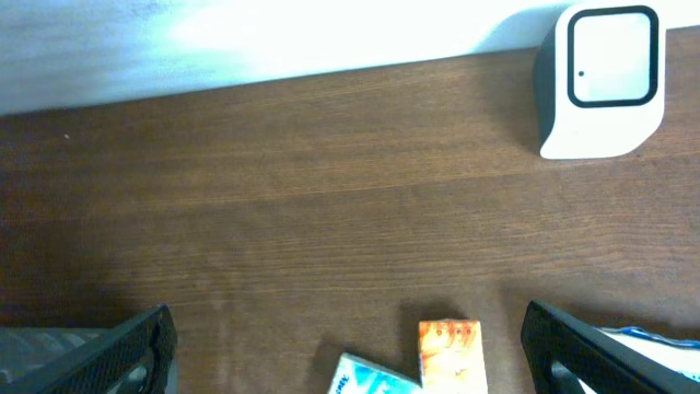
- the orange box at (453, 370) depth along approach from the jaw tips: 5.3 inches
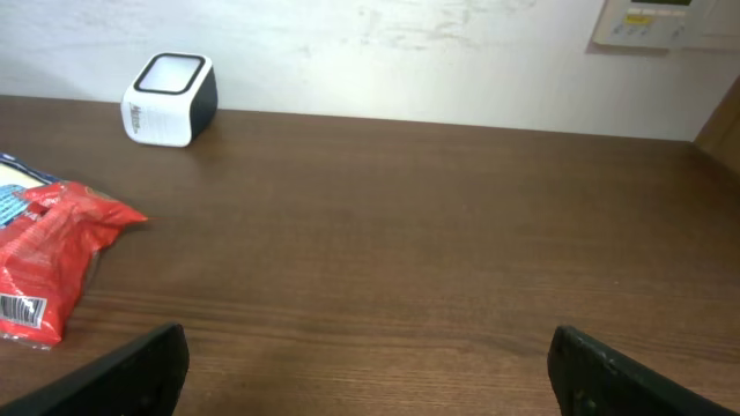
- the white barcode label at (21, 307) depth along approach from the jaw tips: 4.9 inches
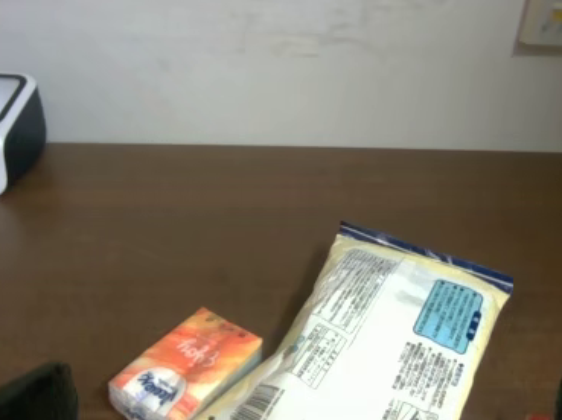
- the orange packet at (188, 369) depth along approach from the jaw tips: 5.6 inches
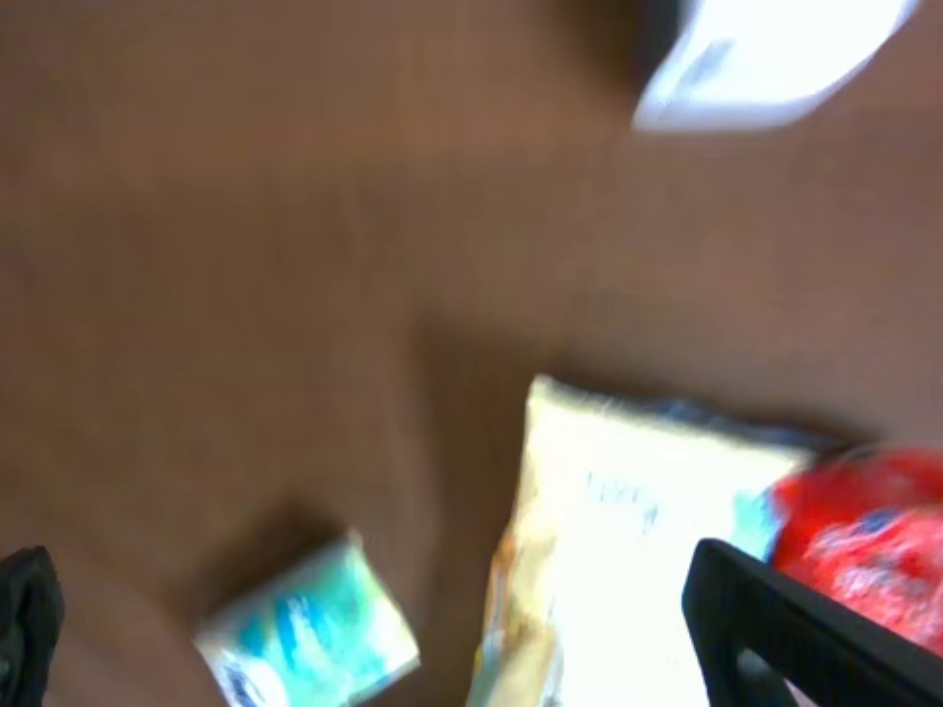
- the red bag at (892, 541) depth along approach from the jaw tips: 4.5 inches
